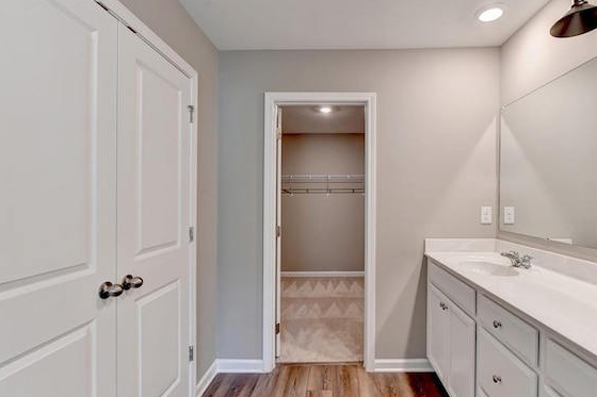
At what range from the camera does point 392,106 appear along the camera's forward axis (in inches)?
84.1

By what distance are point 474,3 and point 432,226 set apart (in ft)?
4.75

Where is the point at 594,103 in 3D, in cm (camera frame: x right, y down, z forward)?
(148, -47, 133)

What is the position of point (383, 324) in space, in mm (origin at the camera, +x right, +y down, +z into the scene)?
(654, 961, 2160)

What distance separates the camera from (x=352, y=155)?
463 cm

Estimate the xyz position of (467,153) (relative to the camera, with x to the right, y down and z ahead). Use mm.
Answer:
(1287, -341, 2092)

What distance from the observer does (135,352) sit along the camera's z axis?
4.45 feet

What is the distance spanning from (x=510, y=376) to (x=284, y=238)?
3.80 m

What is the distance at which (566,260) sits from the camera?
146 centimetres

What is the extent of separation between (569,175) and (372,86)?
1348mm

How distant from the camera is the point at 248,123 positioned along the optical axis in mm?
2224

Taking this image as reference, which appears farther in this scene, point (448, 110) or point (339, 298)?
point (339, 298)

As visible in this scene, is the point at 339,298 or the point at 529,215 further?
the point at 339,298

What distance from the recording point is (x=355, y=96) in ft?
7.04

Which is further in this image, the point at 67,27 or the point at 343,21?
the point at 343,21

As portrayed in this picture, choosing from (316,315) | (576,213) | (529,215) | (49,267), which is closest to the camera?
(49,267)

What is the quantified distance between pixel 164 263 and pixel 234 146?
40.4 inches

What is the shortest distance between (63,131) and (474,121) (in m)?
2.41

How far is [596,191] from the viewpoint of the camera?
1.33 m

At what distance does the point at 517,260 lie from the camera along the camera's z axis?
1.65 meters

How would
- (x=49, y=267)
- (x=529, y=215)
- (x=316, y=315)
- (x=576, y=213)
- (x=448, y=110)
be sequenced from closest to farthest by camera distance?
(x=49, y=267), (x=576, y=213), (x=529, y=215), (x=448, y=110), (x=316, y=315)

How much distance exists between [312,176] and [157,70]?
3.35m

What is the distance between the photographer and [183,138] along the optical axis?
67.9 inches
